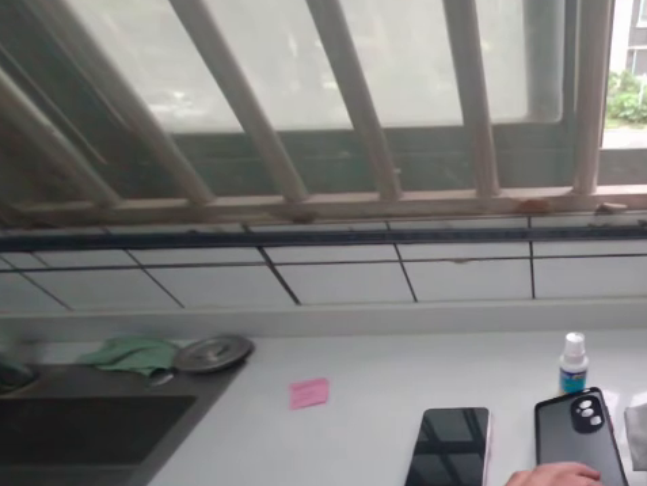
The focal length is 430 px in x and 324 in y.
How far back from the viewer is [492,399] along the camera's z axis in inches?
16.23

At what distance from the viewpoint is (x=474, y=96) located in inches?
16.43

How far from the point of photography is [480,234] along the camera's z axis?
471mm

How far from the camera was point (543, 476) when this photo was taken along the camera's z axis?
230 millimetres

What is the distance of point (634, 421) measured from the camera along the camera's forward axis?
24.9cm

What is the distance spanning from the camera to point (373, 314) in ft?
1.93

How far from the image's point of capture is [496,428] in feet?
1.22

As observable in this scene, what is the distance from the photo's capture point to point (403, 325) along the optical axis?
57.8 cm

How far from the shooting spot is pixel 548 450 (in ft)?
1.02
